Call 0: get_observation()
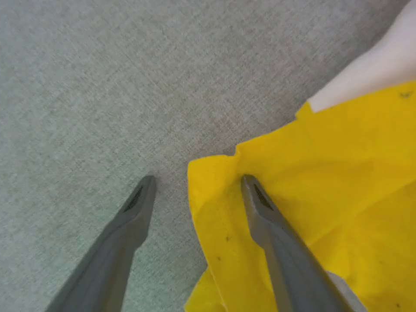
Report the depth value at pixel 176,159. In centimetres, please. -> 9.5 cm
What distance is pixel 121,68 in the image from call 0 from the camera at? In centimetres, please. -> 9.5 cm
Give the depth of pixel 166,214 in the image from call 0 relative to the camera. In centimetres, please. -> 9.4 cm
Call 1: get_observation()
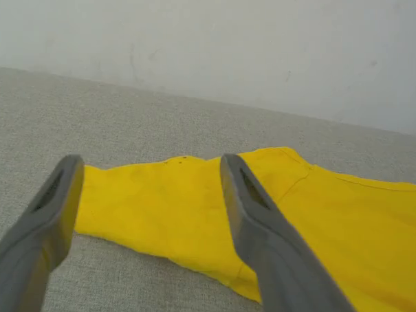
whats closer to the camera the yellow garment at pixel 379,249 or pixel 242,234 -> pixel 242,234
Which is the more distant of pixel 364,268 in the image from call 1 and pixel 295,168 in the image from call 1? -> pixel 295,168 in the image from call 1
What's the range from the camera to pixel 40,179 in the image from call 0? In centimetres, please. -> 9.2 cm
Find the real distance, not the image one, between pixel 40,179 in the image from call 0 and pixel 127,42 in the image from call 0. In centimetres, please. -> 7.2 cm
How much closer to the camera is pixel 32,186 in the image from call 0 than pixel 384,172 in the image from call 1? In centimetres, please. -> 28.6 cm
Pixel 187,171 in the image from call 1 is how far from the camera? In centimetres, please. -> 29.1 cm
